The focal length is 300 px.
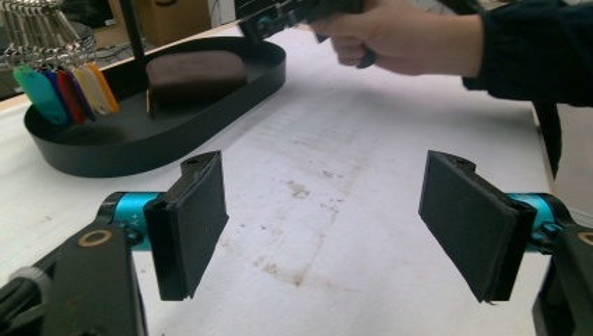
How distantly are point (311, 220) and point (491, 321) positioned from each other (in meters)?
0.114

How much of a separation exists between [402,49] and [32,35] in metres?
0.318

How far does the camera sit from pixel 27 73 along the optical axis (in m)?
0.237

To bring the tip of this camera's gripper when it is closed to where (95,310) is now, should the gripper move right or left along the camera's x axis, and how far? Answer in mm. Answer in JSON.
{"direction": "left", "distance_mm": 41}

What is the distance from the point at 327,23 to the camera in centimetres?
31.0

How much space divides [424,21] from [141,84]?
31.9 cm

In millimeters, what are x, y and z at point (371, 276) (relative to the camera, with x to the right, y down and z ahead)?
(43, 63, 177)

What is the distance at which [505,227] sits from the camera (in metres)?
0.070

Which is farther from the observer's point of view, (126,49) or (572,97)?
(126,49)

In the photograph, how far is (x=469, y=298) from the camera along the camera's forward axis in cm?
16.7

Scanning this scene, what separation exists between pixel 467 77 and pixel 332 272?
10.18 inches

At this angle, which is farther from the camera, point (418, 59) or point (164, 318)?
point (418, 59)

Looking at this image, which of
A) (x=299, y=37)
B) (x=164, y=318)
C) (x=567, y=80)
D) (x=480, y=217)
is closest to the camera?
(x=480, y=217)

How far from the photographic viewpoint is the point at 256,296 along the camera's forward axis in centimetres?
16.6

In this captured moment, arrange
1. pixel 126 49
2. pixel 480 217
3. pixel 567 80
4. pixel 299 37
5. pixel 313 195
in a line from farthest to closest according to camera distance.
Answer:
pixel 126 49 → pixel 299 37 → pixel 567 80 → pixel 313 195 → pixel 480 217

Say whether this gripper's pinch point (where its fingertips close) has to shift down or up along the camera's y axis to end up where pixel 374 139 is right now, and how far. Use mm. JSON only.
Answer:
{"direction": "up", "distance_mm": 35}

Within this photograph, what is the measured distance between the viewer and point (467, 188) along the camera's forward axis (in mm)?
84

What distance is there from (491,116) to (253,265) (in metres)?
0.309

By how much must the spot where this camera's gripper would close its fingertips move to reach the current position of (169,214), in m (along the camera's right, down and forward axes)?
(-0.039, 0.003, -0.043)

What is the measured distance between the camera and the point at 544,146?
295 millimetres

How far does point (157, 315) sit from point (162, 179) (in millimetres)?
111

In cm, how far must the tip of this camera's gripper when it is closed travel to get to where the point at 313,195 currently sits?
11.6

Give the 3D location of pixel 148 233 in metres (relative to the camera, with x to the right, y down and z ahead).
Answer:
(-0.035, 0.016, 0.072)

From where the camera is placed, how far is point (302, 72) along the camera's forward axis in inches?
16.42

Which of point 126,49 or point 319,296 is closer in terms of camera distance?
point 319,296

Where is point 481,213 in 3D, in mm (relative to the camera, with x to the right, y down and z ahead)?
(48, 12, 78)

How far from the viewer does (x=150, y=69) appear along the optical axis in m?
0.339
